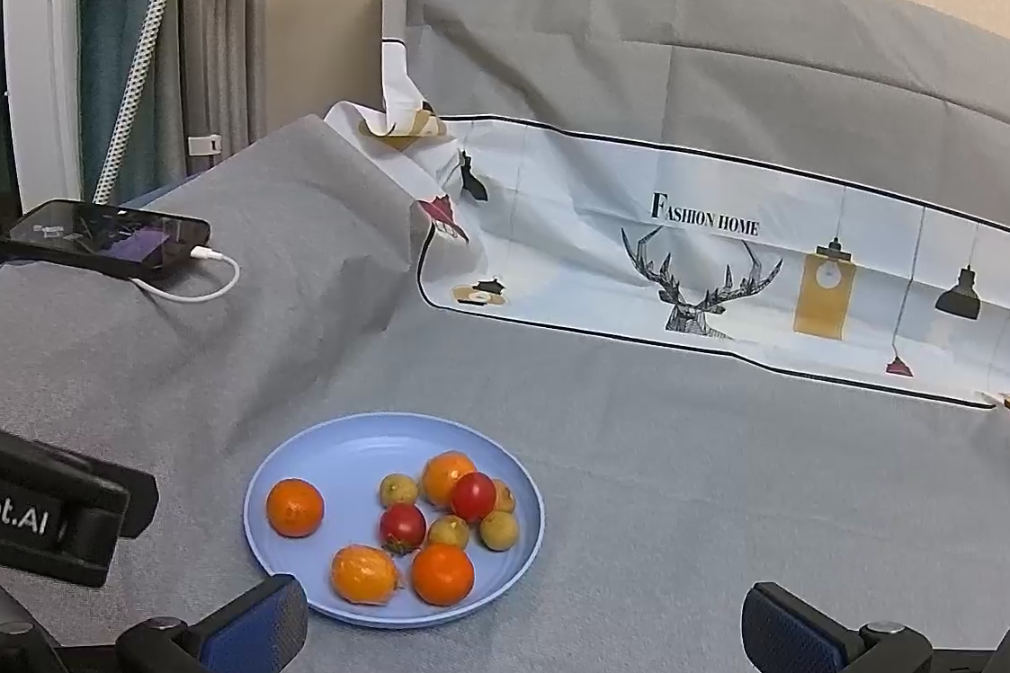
Which one, the orange seen at 443,575 or the black phone, is not the rightmost of the two?
the black phone
If the black phone got shoved toward the small yellow fruit seen at 498,530, would it move to the right from the camera's view?
yes
Suppose the plate seen at 349,453 gets the label 'larger item' and the orange seen at 443,575 gets 'smaller item'. Is that labeling mistaken?
no
If the photo is revealed on screen with a downward wipe, which of the orange seen at 443,575 or the black phone shows up first?
the black phone
